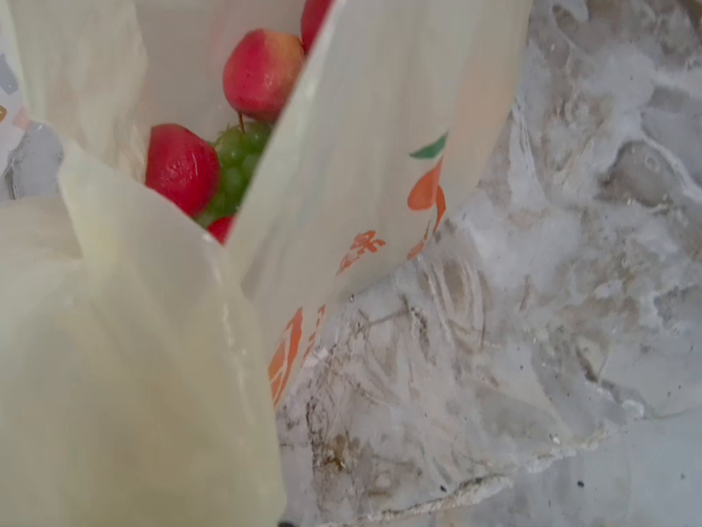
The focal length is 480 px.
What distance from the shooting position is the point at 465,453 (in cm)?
26.4

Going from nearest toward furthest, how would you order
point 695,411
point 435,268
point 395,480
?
point 695,411, point 395,480, point 435,268

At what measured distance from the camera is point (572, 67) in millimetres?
301

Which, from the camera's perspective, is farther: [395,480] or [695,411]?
[395,480]

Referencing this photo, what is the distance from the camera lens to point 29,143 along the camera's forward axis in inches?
18.06

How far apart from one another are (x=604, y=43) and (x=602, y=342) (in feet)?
0.512

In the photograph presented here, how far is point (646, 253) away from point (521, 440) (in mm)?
104

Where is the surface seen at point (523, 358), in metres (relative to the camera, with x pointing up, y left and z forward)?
(-0.046, -0.086, 0.267)

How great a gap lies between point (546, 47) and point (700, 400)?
19.1cm

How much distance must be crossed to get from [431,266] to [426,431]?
8.6 cm

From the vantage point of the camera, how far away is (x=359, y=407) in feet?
0.936

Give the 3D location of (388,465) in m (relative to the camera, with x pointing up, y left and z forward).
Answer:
(-0.105, -0.018, 0.273)

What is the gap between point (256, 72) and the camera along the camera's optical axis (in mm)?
291

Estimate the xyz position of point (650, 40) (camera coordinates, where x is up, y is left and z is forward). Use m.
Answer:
(0.111, -0.155, 0.293)

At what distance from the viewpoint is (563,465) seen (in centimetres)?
25.1

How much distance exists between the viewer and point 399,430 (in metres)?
0.276

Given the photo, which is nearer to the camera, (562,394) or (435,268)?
(562,394)

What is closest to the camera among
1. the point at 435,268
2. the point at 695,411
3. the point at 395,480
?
the point at 695,411

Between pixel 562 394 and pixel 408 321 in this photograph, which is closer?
pixel 562 394

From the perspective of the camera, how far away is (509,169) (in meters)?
0.295

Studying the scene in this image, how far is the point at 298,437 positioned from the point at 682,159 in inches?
9.56

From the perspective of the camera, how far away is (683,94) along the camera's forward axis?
281 mm

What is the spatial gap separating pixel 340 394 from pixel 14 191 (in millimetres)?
402
